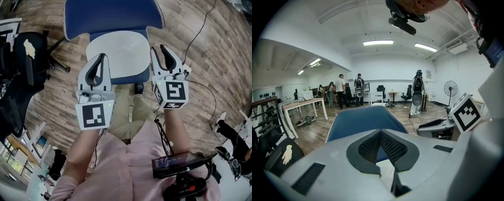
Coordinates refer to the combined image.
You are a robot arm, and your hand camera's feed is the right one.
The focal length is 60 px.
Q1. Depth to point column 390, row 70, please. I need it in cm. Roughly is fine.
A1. The depth is 319 cm.

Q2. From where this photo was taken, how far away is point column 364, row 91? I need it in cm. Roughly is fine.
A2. 321 cm.

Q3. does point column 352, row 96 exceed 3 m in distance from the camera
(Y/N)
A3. Y

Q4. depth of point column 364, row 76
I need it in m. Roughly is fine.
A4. It's about 3.31 m away.

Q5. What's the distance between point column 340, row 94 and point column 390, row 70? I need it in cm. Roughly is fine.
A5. Roughly 292 cm in a straight line.

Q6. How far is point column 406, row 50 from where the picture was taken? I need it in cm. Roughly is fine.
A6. The depth is 253 cm.

